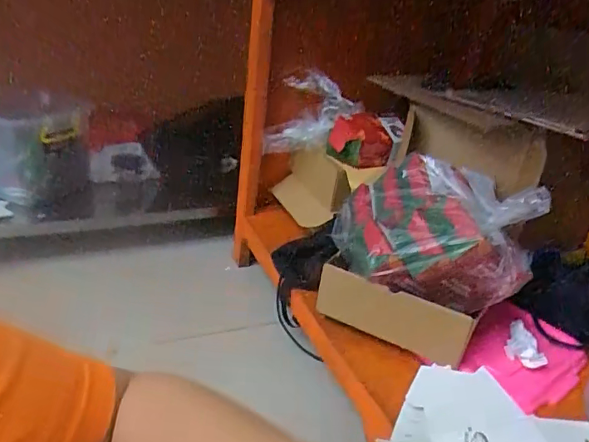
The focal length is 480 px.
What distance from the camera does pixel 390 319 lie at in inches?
32.67

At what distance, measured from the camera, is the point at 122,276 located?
52.29 inches

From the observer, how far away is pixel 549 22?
0.753 meters

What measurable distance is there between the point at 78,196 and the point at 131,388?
3.371 ft

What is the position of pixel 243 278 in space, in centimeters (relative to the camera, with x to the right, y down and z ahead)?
(-13.4, 15.2, 127.7)

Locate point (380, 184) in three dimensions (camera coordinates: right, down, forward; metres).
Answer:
(0.152, -0.064, 0.865)

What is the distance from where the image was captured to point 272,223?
1212mm

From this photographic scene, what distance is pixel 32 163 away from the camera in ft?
3.842

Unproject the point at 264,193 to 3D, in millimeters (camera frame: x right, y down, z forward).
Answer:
(-78, -70, 1256)

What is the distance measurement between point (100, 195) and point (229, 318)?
18.43 inches

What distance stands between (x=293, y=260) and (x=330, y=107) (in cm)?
34.5

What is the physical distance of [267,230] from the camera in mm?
1215

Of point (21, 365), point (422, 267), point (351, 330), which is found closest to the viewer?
point (21, 365)

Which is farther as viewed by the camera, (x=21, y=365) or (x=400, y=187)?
(x=400, y=187)

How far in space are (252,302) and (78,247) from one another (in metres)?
0.486

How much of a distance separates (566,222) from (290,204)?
64.6 cm

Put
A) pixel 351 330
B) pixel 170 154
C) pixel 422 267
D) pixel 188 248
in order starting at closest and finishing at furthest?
pixel 422 267 → pixel 351 330 → pixel 170 154 → pixel 188 248

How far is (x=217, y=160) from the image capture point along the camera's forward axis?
45.70 inches

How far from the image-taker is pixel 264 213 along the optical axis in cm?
121.1

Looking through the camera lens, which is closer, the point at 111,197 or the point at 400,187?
the point at 400,187

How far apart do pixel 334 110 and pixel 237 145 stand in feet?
0.764

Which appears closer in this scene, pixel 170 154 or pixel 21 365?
pixel 21 365

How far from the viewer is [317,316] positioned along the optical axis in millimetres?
914
